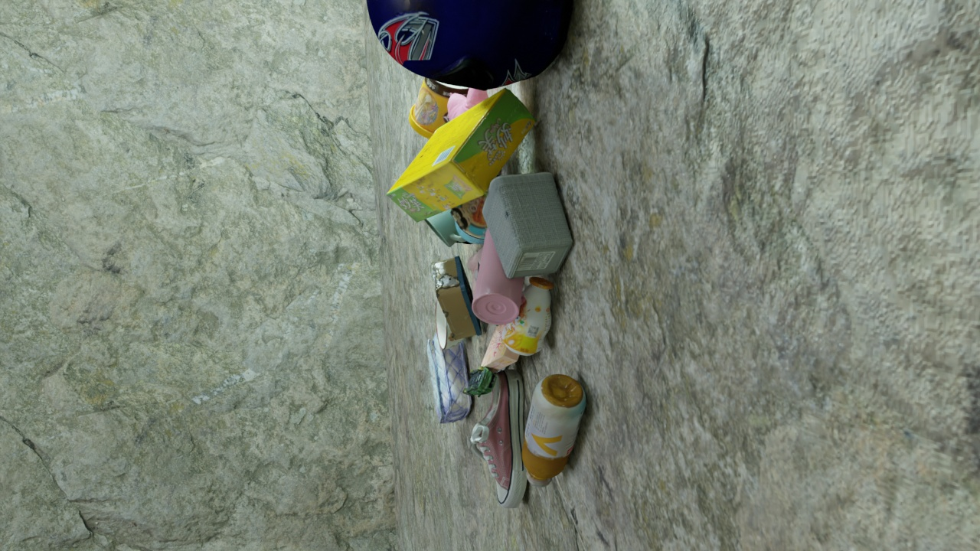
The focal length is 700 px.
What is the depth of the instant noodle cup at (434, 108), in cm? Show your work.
Opposite edges: (447, 85), (416, 132)
Physical size ≈ 10.7 cm
Size in the image = √((447 - 416)² + (132 - 85)²) = 56 px
Depth = focal length · physical size / size in the image = 700 · 10.7 / 56 = 133.7 cm
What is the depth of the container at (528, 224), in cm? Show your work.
Opposite edges: (527, 173), (527, 277)
Physical size ≈ 13.8 cm
Size in the image = 277 - 173 = 104 px
Depth = focal length · physical size / size in the image = 700 · 13.8 / 104 = 92.9 cm
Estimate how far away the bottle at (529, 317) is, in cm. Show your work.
Opposite edges: (549, 281), (514, 353)
Physical size ≈ 11.4 cm
Size in the image = √((549 - 514)² + (353 - 281)²) = 80 px
Depth = focal length · physical size / size in the image = 700 · 11.4 / 80 = 99.8 cm
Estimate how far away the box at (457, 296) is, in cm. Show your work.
Opposite edges: (439, 261), (461, 339)
Physical size ≈ 15.6 cm
Size in the image = √((461 - 439)² + (339 - 261)²) = 81 px
Depth = focal length · physical size / size in the image = 700 · 15.6 / 81 = 134.8 cm
